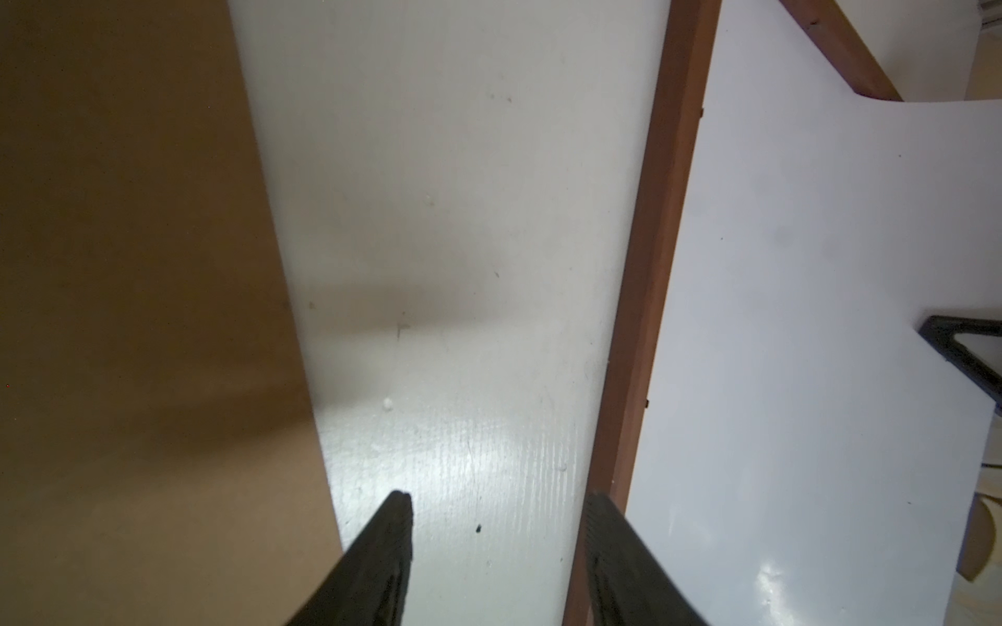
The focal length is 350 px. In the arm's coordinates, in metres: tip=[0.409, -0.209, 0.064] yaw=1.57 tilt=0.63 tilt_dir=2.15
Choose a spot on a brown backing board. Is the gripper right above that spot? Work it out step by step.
Brown backing board: pixel (136, 272)
Going straight down, the gripper lands at: (432, 440)
Error right in the image ≈ -0.075 m
Error up in the image ≈ 0.061 m
Image right, in the arm's axes = (cos(yaw), sin(yaw)) = (cos(1.57), sin(1.57)) = (0.001, 1.000)
Image up, in the arm's axes = (-sin(yaw), cos(yaw)) = (-1.000, 0.001)
Move = error right * image right + error up * image up = -0.075 * (0.001, 1.000) + 0.061 * (-1.000, 0.001) = (-0.061, -0.075) m
New position = tip + move = (0.409, -0.209) + (-0.061, -0.075) = (0.348, -0.284) m
Length of the move = sqrt((-0.061)^2 + (-0.075)^2) = 0.097 m
Lined up (within 0.02 m)? 0.097 >= 0.02, so no
